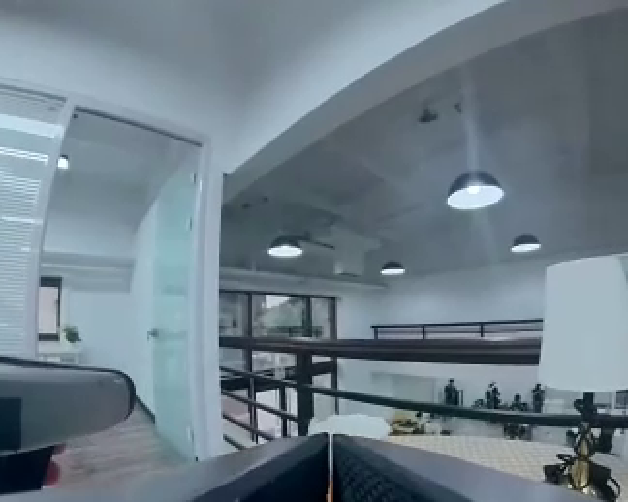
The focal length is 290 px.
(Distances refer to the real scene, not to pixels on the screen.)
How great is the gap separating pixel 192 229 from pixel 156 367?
48.42 inches

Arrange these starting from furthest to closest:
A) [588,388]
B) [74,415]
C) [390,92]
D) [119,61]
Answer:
[119,61], [390,92], [588,388], [74,415]

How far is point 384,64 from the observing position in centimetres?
117.7

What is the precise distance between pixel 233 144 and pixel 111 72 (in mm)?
986

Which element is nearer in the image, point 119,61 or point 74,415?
point 74,415

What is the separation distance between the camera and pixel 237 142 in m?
2.116

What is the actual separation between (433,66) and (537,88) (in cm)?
213.5

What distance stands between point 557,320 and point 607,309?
2.78 inches

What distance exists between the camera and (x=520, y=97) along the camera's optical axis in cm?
240.4

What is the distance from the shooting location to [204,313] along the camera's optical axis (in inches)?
69.05

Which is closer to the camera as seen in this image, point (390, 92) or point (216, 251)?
point (390, 92)

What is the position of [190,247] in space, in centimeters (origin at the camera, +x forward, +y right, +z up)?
(184.2, -79.8, 3.7)

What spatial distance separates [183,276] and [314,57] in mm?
1586

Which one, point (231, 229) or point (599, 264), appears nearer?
point (599, 264)

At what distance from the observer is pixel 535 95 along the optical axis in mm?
2348

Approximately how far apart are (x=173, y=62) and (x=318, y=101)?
131.4 centimetres

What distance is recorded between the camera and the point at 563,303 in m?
0.312

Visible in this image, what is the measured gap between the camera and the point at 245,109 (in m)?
2.166

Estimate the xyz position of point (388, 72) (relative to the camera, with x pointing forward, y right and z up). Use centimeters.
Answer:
(121.2, 32.0, 81.1)

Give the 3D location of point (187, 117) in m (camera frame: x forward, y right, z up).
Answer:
(1.942, -0.891, 0.954)

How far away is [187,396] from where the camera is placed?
5.397 feet

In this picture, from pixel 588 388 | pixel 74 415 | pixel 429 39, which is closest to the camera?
pixel 74 415

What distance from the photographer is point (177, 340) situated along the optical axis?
184.3 centimetres
